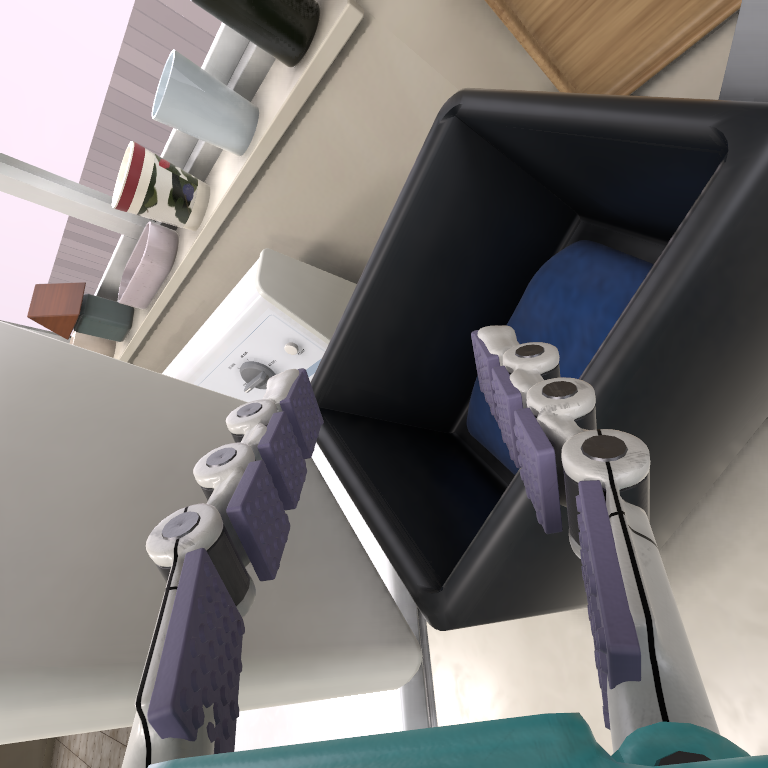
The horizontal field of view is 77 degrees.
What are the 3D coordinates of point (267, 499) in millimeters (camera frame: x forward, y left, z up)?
(112, 27, -27)

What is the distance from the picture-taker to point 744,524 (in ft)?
1.21

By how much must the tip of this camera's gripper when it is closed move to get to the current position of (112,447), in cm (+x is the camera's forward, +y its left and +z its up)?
(13.5, 16.4, -3.2)

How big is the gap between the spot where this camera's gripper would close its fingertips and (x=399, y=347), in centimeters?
34.0

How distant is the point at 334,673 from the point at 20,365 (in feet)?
0.87

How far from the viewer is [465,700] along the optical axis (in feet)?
1.72

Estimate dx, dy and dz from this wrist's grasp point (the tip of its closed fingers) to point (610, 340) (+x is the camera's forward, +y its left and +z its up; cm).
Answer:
(9.5, -11.3, 2.8)

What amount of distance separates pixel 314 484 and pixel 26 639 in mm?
233

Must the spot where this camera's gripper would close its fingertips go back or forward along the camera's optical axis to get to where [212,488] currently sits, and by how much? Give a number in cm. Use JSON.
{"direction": "back", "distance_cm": 3.4}

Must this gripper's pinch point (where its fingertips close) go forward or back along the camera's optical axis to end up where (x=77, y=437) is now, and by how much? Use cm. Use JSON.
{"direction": "forward", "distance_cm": 12.4}

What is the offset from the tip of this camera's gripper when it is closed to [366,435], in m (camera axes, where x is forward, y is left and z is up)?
(0.320, 0.020, -0.045)

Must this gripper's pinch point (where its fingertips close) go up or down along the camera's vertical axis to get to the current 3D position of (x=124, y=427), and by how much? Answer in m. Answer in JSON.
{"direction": "down", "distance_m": 0.022}

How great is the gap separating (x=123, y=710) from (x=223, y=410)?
0.25 meters

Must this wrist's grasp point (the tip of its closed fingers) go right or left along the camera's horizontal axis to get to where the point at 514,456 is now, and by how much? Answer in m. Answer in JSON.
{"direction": "right", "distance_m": 0.031}

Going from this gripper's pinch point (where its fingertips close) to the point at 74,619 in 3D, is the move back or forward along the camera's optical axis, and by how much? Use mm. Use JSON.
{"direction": "forward", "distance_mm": 34}

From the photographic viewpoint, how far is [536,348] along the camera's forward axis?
0.430 feet

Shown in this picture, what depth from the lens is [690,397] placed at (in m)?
0.29

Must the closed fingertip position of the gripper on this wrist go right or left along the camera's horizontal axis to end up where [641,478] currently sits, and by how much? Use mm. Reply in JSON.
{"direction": "right", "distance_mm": 42}

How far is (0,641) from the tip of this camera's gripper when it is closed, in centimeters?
15.7

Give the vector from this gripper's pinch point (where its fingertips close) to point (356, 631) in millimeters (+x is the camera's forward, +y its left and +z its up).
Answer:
(119, 19, -133)
